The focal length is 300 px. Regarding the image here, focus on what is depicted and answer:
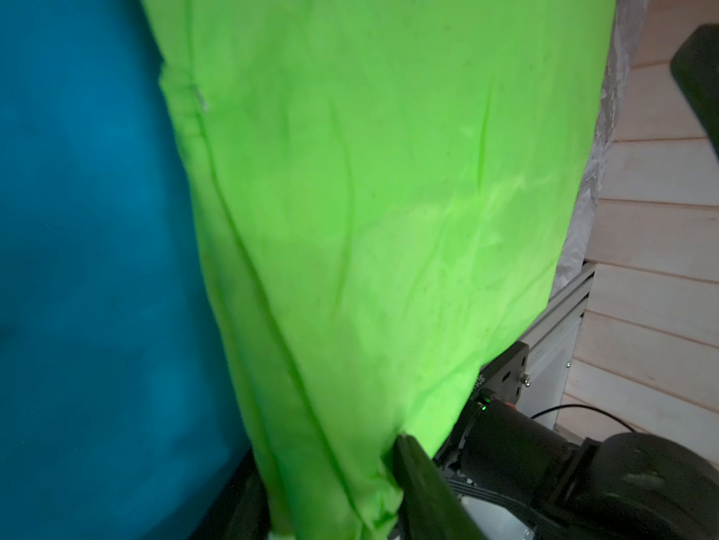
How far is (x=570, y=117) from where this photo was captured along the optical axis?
13.5 centimetres

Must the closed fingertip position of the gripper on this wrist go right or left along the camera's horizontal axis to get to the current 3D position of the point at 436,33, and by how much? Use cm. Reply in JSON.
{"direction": "right", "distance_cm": 2.5}

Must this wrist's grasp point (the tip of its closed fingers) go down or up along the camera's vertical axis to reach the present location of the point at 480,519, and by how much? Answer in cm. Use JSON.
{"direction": "down", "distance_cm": 19.2}

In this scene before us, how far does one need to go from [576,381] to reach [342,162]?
1.942 feet

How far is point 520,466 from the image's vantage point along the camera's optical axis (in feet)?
0.708

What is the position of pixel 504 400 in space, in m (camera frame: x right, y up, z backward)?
(0.133, -0.114, -0.292)

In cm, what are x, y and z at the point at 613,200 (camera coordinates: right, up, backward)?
(30.4, 7.8, -39.2)

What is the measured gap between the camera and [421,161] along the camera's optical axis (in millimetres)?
76

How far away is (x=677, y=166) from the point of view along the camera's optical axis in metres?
0.354

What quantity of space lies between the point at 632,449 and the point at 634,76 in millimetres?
349

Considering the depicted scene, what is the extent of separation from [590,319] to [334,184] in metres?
0.524

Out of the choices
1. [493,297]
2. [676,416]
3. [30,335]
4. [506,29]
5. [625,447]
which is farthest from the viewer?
[676,416]

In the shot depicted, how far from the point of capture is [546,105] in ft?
0.378

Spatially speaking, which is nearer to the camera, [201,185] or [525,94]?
[201,185]

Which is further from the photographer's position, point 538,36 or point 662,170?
point 662,170

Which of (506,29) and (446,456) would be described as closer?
(506,29)

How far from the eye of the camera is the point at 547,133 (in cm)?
12.1

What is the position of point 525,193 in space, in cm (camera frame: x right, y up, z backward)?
(6.1, 2.7, -11.8)

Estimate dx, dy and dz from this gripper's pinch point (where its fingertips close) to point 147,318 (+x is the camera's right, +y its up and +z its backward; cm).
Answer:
(-3.5, 4.2, 3.6)

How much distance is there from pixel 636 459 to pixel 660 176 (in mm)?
316

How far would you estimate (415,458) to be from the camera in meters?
0.081

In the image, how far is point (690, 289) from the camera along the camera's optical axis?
38.4 centimetres

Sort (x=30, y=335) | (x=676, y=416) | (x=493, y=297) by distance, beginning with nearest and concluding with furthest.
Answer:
(x=30, y=335), (x=493, y=297), (x=676, y=416)

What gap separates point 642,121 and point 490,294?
381 millimetres

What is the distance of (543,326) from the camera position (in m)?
0.352

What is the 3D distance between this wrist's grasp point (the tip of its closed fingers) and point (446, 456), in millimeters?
176

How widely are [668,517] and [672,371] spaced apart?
370 millimetres
